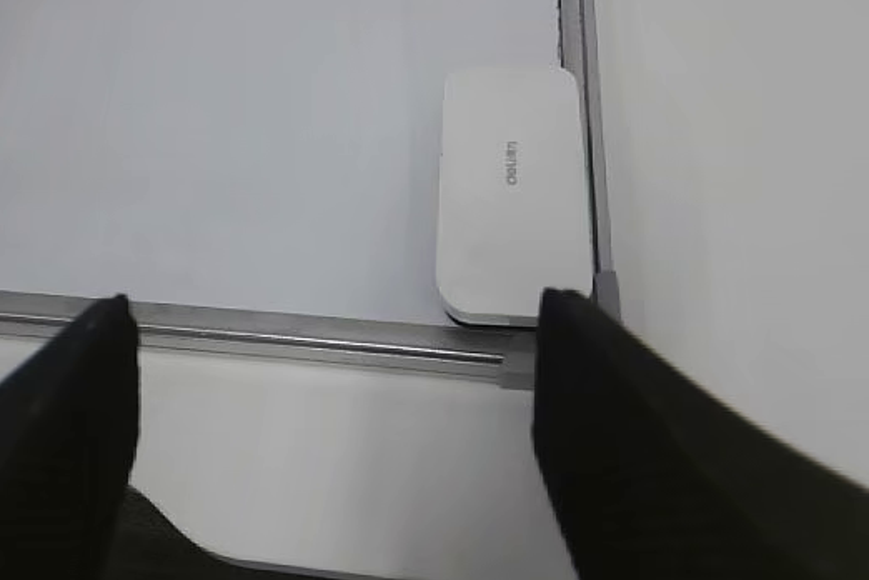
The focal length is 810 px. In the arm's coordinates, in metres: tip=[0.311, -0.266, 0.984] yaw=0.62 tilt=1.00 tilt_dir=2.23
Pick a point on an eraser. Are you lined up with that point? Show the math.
Eraser: pixel (511, 195)
Going straight down, the gripper lands at: (369, 565)
Error right in the picture: about 0.068 m
Error up in the picture: about 0.135 m
Picture right, in the arm's axes = (cos(yaw), sin(yaw)) = (cos(0.62), sin(0.62)) = (0.814, 0.581)
Picture up, in the arm's axes = (-sin(yaw), cos(yaw)) = (-0.581, 0.814)
Move = error right * picture right + error up * picture up = 0.068 * (0.814, 0.581) + 0.135 * (-0.581, 0.814) = (-0.023, 0.149) m
Target = tip + move = (0.311, -0.266) + (-0.023, 0.149) = (0.288, -0.117) m
Distance to move = sqrt((-0.023)^2 + 0.149^2) = 0.151 m
Lined up (within 0.02 m)? 0.151 >= 0.02, so no
